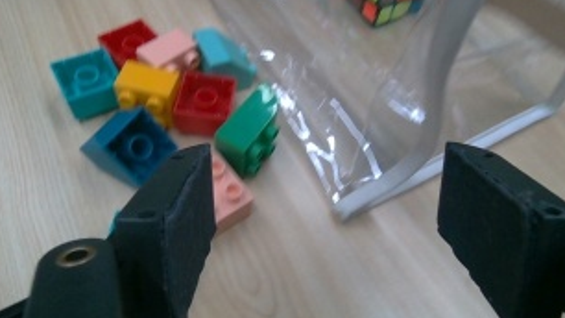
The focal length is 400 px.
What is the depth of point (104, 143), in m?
0.201
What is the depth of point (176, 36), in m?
0.246
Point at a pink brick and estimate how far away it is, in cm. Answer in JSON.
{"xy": [231, 198], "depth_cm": 20.3}
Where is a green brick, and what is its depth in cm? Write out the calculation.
Position in the image: (248, 132)
Edge pixels: (228, 161), (277, 106)
Apparent size = sqrt((277 - 228)**2 + (161 - 106)**2) = 74 px
Physical size ~ 4.1 cm
Distance from the camera = focal length * physical size / apparent size = 400 * 4.1 / 74 = 22.2 cm
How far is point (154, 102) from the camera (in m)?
0.220
